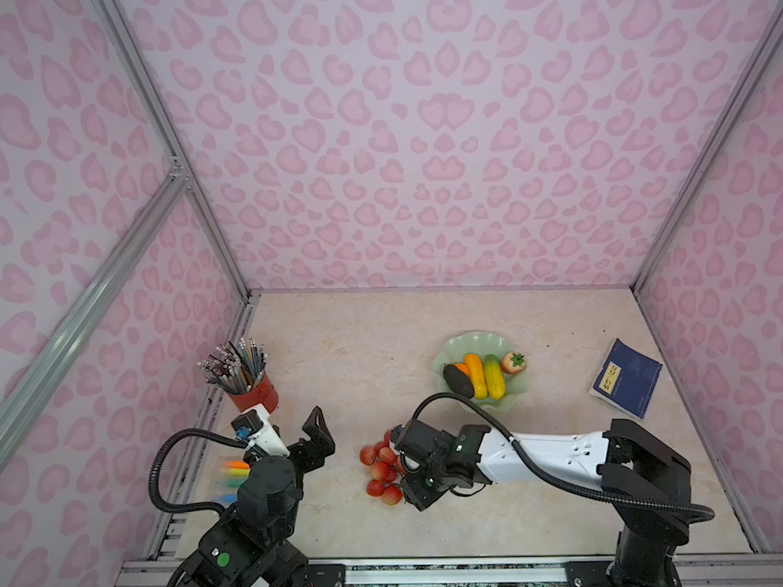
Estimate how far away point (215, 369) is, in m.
0.834
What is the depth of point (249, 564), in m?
0.513
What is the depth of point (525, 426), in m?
0.959
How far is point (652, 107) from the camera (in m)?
0.883
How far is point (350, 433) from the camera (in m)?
0.952
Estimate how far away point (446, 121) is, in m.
0.909
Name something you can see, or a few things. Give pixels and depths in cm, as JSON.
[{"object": "dark fake avocado", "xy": [453, 375], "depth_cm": 99.0}, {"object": "red fake strawberry", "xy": [513, 362], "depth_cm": 96.4}, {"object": "blue notebook", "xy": [628, 377], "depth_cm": 102.5}]
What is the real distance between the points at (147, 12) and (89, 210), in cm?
37.6
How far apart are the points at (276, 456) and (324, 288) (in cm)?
77.0
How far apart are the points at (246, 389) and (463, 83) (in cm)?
78.5
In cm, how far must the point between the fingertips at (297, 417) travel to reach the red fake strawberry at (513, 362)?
49.9
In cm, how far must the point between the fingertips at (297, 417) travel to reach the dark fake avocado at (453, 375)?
39.5
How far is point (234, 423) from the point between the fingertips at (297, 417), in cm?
14.7
